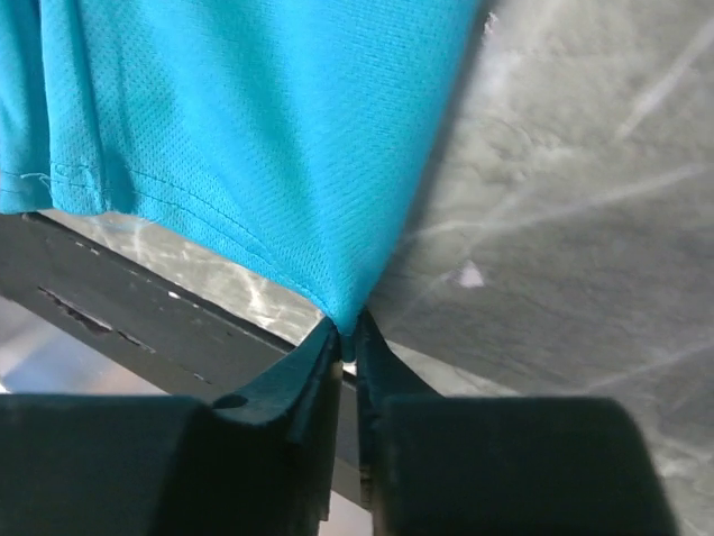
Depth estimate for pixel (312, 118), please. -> 99 millimeters
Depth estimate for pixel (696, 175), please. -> 77 millimeters
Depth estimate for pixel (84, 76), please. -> 125 millimeters
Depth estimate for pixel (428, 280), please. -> 124 millimeters
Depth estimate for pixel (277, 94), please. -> 104 millimeters
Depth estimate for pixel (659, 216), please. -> 84 millimeters
